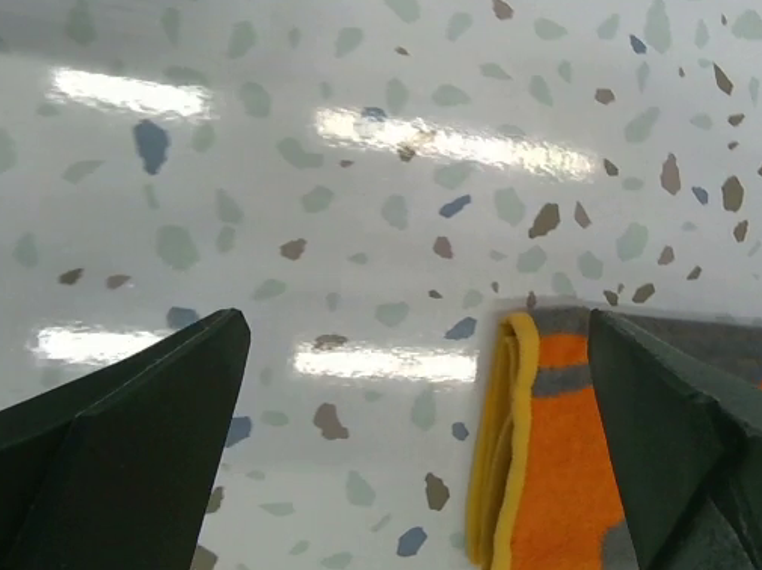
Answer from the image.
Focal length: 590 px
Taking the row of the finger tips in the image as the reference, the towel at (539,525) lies below it.
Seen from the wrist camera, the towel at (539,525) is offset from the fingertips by 5.1 centimeters to the right.
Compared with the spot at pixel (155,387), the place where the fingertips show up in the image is higher.
